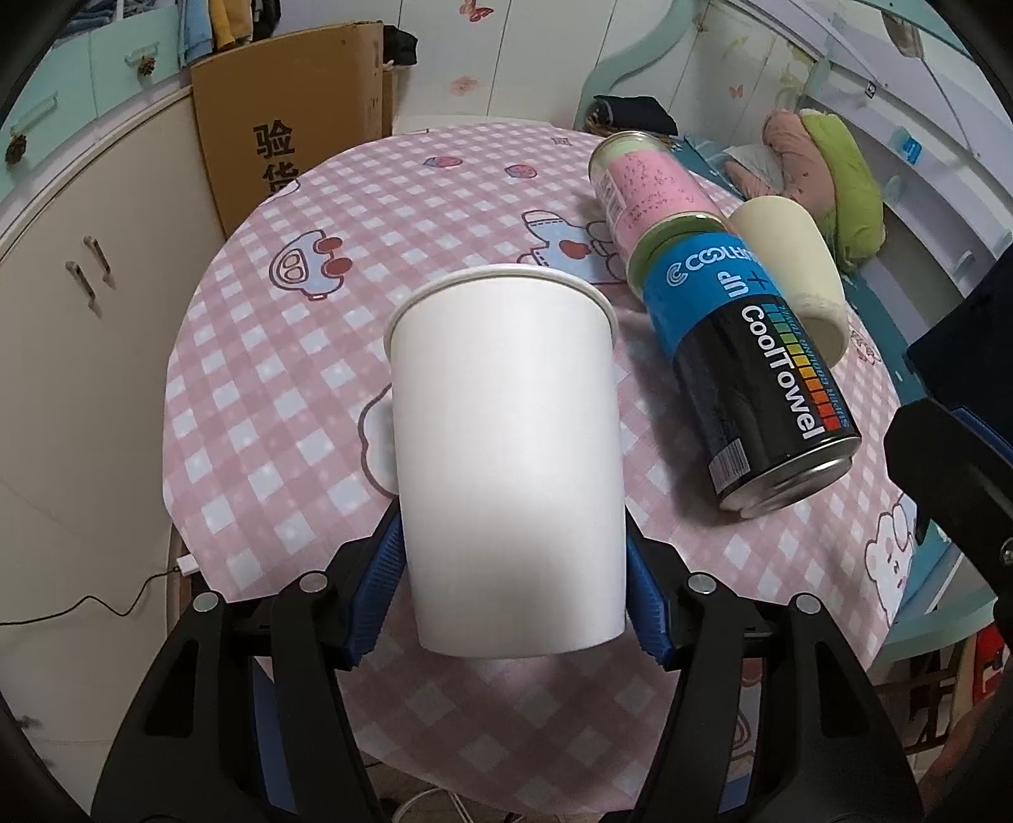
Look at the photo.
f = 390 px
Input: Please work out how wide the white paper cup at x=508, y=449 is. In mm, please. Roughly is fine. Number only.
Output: 55
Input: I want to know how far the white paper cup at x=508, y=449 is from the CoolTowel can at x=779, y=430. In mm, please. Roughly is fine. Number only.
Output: 89
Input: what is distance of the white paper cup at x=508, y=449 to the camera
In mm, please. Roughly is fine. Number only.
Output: 79
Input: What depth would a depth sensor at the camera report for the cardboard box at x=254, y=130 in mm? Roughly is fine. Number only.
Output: 587
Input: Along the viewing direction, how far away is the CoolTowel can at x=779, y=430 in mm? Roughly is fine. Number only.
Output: 101
